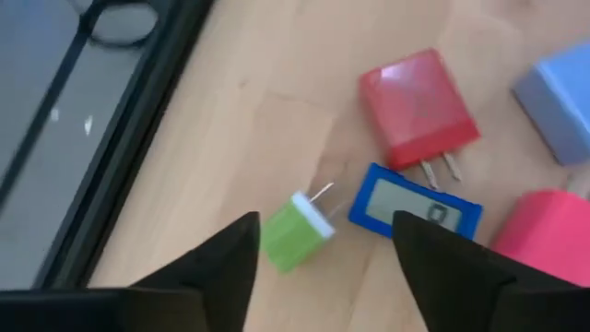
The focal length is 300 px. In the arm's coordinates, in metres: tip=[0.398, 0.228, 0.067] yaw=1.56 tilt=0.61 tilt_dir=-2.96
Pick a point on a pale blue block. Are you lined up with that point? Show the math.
Pale blue block: pixel (558, 92)
Spot straight below the gripper: (328, 227)
Error right in the picture ~ 0.116 m
Error up in the picture ~ 0.065 m
Picture right, in the arm's axes = (cos(yaw), sin(yaw)) = (cos(1.56), sin(1.56)) = (0.011, 1.000)
Picture up, in the arm's axes = (-sin(yaw), cos(yaw)) = (-1.000, 0.011)
Move = error right * picture right + error up * picture up = 0.116 * (0.011, 1.000) + 0.065 * (-1.000, 0.011) = (-0.064, 0.117) m
Goal = tip + move = (0.398, 0.228) + (-0.064, 0.117) = (0.334, 0.345) m
Distance to move = sqrt((-0.064)**2 + 0.117**2) = 0.133 m
Lined up (within 0.02 m)? 0.133 >= 0.02, so no
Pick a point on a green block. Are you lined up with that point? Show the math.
Green block: pixel (295, 231)
Spot straight below the gripper: (328, 227)
Error right in the picture ~ -0.016 m
Error up in the picture ~ -0.002 m
Picture right, in the arm's axes = (cos(yaw), sin(yaw)) = (cos(1.56), sin(1.56)) = (0.011, 1.000)
Picture up, in the arm's axes = (-sin(yaw), cos(yaw)) = (-1.000, 0.011)
Move = error right * picture right + error up * picture up = -0.016 * (0.011, 1.000) + (-0.002) * (-1.000, 0.011) = (0.002, -0.016) m
Goal = tip + move = (0.398, 0.228) + (0.002, -0.016) = (0.400, 0.212) m
Distance to move = sqrt(0.002**2 + (-0.016)**2) = 0.016 m
Lined up (within 0.02 m)? 0.016 < 0.02, so yes
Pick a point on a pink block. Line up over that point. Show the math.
Pink block: pixel (544, 235)
Spot straight below the gripper: (328, 227)
Error right in the picture ~ 0.094 m
Error up in the picture ~ -0.005 m
Picture right, in the arm's axes = (cos(yaw), sin(yaw)) = (cos(1.56), sin(1.56)) = (0.011, 1.000)
Picture up, in the arm's axes = (-sin(yaw), cos(yaw)) = (-1.000, 0.011)
Move = error right * picture right + error up * picture up = 0.094 * (0.011, 1.000) + (-0.005) * (-1.000, 0.011) = (0.006, 0.094) m
Goal = tip + move = (0.398, 0.228) + (0.006, 0.094) = (0.404, 0.322) m
Distance to move = sqrt(0.006**2 + 0.094**2) = 0.094 m
Lined up to begin with (within 0.02 m)? 0.094 >= 0.02, so no
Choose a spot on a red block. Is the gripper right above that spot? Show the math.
Red block: pixel (417, 106)
Spot straight below the gripper: (328, 227)
Error right in the picture ~ 0.046 m
Error up in the picture ~ 0.060 m
Picture right, in the arm's axes = (cos(yaw), sin(yaw)) = (cos(1.56), sin(1.56)) = (0.011, 1.000)
Picture up, in the arm's axes = (-sin(yaw), cos(yaw)) = (-1.000, 0.011)
Move = error right * picture right + error up * picture up = 0.046 * (0.011, 1.000) + 0.060 * (-1.000, 0.011) = (-0.059, 0.047) m
Goal = tip + move = (0.398, 0.228) + (-0.059, 0.047) = (0.339, 0.275) m
Distance to move = sqrt((-0.059)**2 + 0.047**2) = 0.075 m
Lined up (within 0.02 m)? 0.075 >= 0.02, so no
